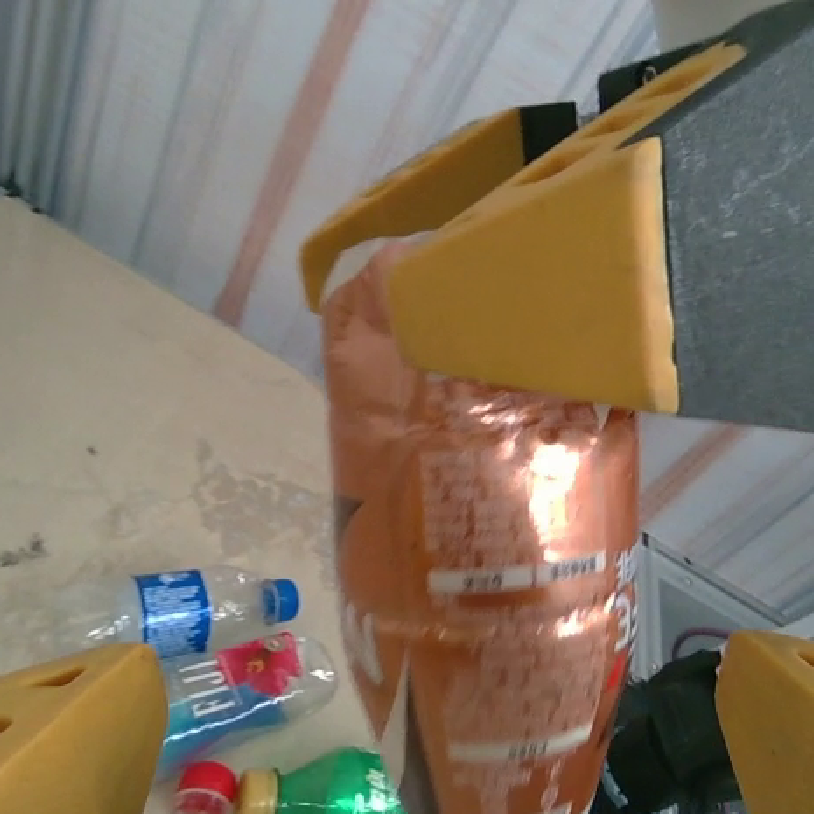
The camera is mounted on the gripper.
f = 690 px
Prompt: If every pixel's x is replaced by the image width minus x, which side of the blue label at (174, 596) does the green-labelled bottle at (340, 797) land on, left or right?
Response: left

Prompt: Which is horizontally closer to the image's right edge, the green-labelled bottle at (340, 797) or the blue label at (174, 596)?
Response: the green-labelled bottle

